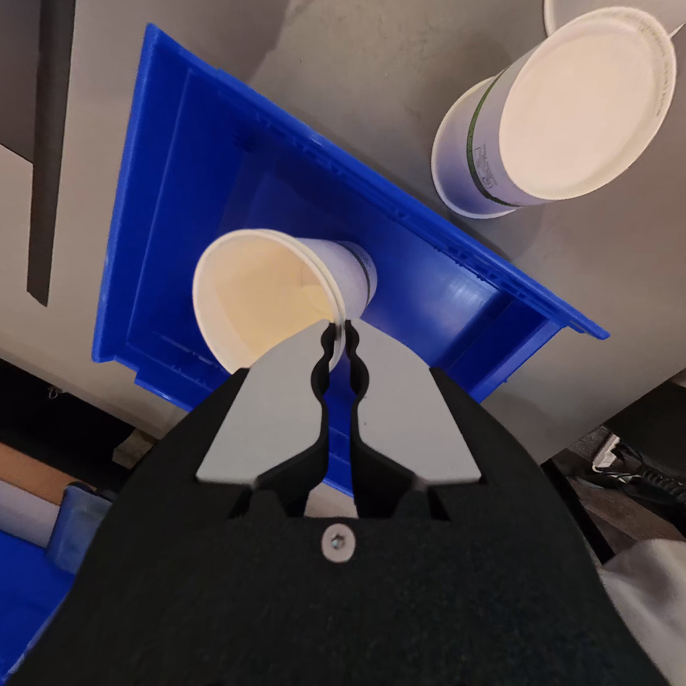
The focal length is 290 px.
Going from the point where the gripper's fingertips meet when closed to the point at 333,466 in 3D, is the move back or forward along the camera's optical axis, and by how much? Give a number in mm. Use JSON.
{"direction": "forward", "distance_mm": 113}

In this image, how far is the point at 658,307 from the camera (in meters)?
0.24

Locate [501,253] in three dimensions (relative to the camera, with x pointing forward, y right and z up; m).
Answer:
(0.244, 0.134, 0.075)

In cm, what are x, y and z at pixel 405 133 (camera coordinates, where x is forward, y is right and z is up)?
(21.7, 4.7, 15.8)

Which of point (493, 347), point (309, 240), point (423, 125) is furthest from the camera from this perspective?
point (493, 347)

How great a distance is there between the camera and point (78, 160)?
0.26m

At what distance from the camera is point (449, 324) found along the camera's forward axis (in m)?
0.28

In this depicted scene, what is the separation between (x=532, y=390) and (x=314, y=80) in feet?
1.09

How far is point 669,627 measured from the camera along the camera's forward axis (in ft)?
0.75

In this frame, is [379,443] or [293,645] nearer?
[293,645]

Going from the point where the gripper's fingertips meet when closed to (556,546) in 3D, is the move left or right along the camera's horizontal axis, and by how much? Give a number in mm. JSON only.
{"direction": "right", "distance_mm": 40}

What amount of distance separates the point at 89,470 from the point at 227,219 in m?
0.38

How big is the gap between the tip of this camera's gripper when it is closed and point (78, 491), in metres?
0.33

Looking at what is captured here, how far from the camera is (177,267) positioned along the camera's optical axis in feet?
0.80

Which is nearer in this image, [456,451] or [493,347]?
[456,451]

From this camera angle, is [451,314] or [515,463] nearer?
[515,463]

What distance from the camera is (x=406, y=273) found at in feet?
0.86

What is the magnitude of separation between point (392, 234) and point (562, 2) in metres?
0.16

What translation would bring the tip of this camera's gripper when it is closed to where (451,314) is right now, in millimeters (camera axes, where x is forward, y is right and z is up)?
(129, 104, 18)

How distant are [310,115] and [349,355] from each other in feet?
0.68

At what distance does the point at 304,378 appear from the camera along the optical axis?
0.09 metres

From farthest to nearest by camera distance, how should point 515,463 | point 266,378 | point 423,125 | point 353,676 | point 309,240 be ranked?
point 423,125 > point 309,240 > point 266,378 > point 515,463 > point 353,676

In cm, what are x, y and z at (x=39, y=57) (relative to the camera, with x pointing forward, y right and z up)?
(22.7, -24.0, 22.5)

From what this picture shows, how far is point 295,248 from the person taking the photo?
0.417 ft

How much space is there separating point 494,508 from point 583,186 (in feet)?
0.48

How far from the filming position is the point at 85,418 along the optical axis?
17.91 inches

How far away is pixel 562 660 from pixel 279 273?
0.17 m
